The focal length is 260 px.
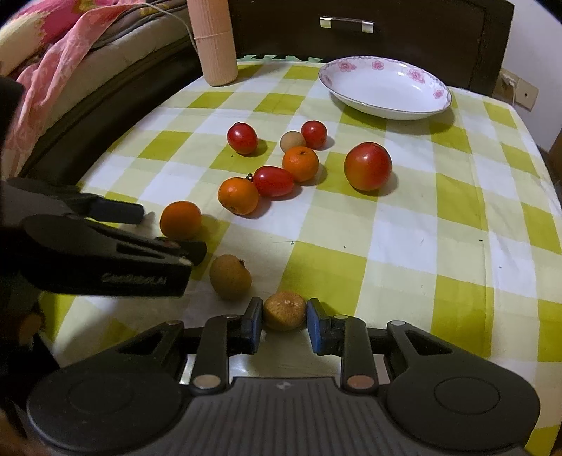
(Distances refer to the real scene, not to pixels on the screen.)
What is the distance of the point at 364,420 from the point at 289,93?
0.38 metres

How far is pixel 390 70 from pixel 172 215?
37.9 cm

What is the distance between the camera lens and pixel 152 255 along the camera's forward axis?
118 millimetres

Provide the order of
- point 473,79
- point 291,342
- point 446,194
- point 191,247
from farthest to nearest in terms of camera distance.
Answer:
1. point 473,79
2. point 446,194
3. point 191,247
4. point 291,342

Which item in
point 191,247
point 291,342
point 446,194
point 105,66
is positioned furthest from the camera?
point 105,66

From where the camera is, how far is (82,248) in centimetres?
8.6

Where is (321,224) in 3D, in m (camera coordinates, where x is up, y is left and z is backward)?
(0.016, -0.031, -0.207)

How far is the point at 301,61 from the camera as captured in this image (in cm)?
39.1

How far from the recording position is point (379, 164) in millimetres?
194

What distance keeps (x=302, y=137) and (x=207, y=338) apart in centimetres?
21.5

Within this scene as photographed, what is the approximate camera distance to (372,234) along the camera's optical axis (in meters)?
0.20

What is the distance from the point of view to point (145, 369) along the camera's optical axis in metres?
0.06

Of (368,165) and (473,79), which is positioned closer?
(368,165)

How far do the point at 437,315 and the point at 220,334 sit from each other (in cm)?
15.1

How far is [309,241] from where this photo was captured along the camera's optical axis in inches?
7.84

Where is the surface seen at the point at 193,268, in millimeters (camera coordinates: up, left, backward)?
(-19, 69, -193)

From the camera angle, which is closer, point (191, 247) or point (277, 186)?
point (191, 247)

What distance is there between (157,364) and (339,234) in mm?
166

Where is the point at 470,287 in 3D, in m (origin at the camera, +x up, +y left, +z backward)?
(-0.033, -0.145, -0.162)

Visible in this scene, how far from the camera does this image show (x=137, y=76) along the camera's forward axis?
31.5cm

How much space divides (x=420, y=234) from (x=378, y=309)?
0.249ft

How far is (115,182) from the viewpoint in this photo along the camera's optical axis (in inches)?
10.09

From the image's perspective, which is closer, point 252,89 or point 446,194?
point 446,194
